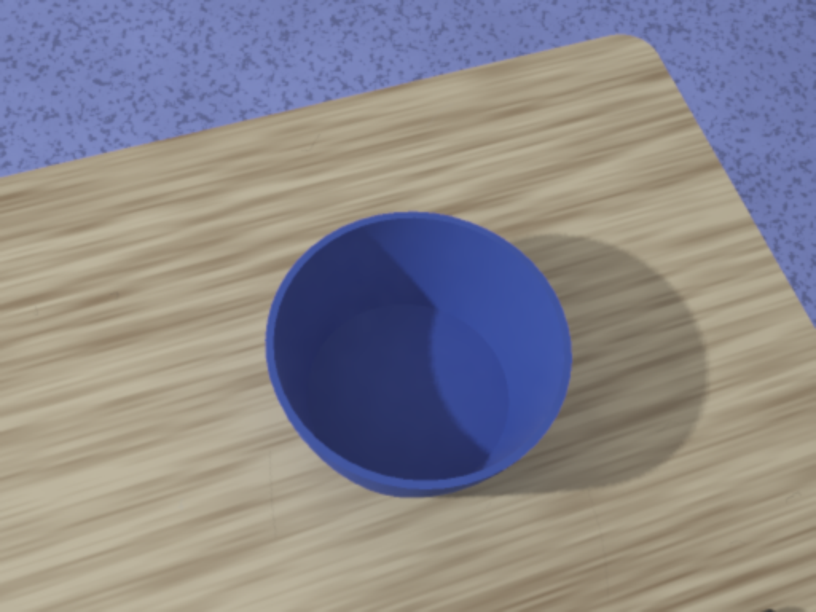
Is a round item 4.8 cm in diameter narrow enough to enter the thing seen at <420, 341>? Yes
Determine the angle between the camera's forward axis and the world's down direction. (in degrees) 28
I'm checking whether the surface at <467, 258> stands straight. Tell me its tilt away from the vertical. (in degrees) 14
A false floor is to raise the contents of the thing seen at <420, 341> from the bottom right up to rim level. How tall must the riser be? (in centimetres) 4.7
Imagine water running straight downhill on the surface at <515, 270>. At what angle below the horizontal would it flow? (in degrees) 79
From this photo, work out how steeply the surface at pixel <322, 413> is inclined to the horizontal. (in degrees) 0
